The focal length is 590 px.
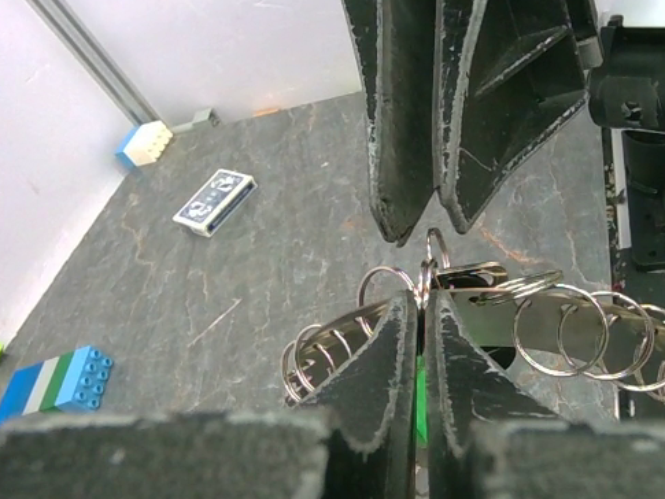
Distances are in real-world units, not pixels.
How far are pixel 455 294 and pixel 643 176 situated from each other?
0.39 m

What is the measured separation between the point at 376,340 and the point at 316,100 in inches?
32.85

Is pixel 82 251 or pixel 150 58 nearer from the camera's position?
pixel 82 251

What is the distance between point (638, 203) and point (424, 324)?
1.353 ft

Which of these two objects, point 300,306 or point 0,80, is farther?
point 0,80

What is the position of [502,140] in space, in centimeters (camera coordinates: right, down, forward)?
(4.7, -3.0, 15.9)

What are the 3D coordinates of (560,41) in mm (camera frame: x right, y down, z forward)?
(68, -63, 169)

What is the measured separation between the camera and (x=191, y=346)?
0.62 meters

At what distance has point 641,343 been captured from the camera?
0.14 meters

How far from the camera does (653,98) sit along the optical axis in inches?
14.50

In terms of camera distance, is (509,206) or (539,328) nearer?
(539,328)

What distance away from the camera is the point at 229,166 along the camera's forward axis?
837mm

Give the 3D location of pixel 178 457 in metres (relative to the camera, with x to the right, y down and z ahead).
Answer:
(-0.008, 0.011, 0.034)

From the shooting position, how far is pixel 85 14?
35.72 inches

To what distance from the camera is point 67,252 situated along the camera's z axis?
87.6cm

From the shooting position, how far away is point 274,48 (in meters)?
0.86

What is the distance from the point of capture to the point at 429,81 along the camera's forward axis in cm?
17.1

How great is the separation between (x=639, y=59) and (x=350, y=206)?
0.35 metres

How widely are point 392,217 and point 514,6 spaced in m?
0.08

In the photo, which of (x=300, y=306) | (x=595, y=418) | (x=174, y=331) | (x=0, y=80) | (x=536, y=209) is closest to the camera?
(x=595, y=418)

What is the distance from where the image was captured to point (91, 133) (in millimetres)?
951

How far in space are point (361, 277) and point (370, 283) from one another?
1.8cm

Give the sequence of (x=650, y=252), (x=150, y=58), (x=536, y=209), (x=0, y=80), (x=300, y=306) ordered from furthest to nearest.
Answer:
(x=150, y=58), (x=0, y=80), (x=300, y=306), (x=536, y=209), (x=650, y=252)
